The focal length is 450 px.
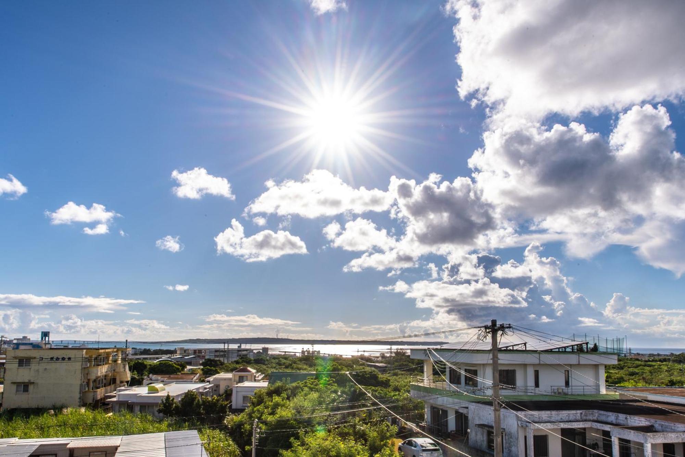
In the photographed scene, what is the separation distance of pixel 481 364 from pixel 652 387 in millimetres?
21326

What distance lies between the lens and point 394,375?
3061 inches

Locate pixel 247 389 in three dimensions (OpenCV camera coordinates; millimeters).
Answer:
(-10208, 17227, 48406)

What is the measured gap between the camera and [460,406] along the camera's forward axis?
1097 inches

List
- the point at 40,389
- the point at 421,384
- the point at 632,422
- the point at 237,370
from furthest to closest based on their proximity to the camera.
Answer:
the point at 237,370 > the point at 40,389 > the point at 421,384 > the point at 632,422

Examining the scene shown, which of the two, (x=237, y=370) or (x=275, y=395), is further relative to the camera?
(x=237, y=370)

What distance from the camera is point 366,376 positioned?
54.3 meters

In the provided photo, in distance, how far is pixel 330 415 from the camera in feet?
99.8

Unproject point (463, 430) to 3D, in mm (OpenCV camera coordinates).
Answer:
(7507, 12544, 28125)

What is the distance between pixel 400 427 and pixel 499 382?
999cm

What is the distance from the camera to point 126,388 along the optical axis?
47.5m

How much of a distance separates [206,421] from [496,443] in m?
26.6

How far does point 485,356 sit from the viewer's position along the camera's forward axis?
2752 centimetres

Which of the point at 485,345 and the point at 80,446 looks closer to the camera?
the point at 80,446

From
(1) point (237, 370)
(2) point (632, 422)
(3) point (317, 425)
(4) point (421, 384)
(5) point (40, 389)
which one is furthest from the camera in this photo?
(1) point (237, 370)

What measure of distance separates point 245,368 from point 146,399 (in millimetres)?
27824

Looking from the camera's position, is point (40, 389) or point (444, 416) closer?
point (444, 416)

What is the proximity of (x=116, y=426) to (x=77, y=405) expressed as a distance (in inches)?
648

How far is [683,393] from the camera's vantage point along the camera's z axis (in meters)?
32.7

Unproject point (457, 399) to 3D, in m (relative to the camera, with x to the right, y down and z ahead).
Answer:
(7.02, 10.47, 27.70)

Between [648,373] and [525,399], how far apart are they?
55141 millimetres

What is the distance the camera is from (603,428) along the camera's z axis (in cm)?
2066

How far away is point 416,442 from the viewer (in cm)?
2394
